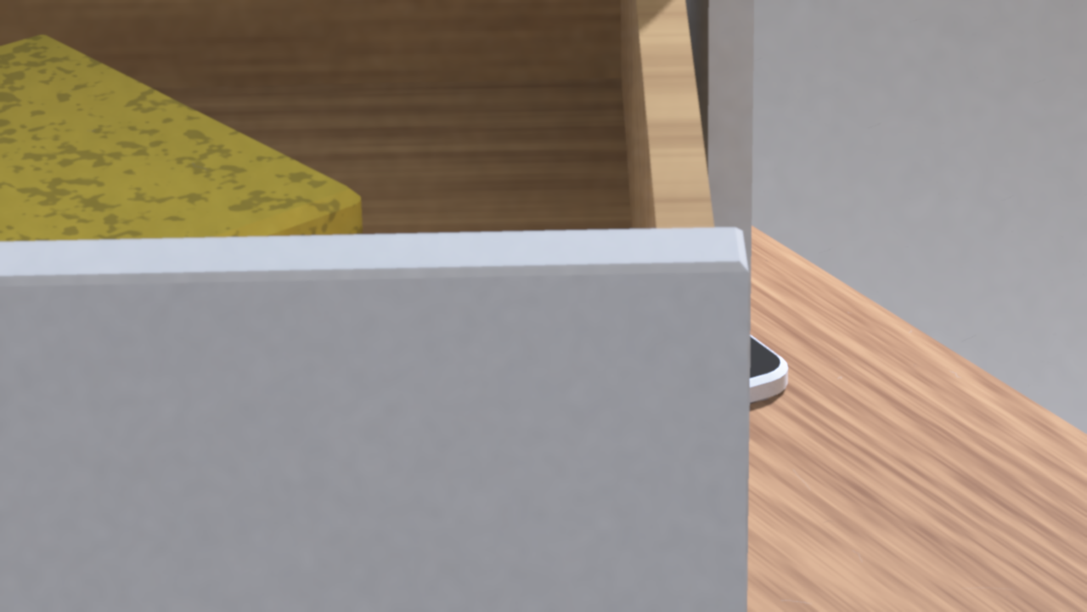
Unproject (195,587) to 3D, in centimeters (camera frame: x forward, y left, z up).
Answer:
(39.7, 4.6, -3.7)

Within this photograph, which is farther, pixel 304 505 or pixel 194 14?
pixel 194 14

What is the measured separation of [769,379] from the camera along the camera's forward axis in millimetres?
873

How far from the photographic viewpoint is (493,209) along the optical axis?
565mm

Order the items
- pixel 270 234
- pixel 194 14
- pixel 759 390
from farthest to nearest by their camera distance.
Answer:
pixel 759 390
pixel 194 14
pixel 270 234

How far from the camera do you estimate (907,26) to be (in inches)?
118.75

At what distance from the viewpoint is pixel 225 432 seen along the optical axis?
1.267ft

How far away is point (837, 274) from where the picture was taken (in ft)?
8.250

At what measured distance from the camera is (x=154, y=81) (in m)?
0.621

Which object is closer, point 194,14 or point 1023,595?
point 194,14

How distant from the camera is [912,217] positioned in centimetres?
261.3

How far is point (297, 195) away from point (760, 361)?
402 millimetres

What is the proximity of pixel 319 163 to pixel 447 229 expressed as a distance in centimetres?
4.0

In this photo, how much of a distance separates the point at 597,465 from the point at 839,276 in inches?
84.12

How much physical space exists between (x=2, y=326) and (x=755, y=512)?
0.460 m

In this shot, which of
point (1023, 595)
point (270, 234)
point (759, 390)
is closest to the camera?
point (270, 234)

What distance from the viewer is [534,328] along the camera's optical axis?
0.380m

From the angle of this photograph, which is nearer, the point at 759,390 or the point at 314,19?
the point at 314,19

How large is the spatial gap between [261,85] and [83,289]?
248mm

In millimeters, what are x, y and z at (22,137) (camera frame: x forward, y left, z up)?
(517, 89, 29)

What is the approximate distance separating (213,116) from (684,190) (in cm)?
19.9

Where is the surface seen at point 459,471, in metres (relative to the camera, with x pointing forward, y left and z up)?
(0.389, 0.011, -0.021)

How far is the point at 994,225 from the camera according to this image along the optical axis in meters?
2.595
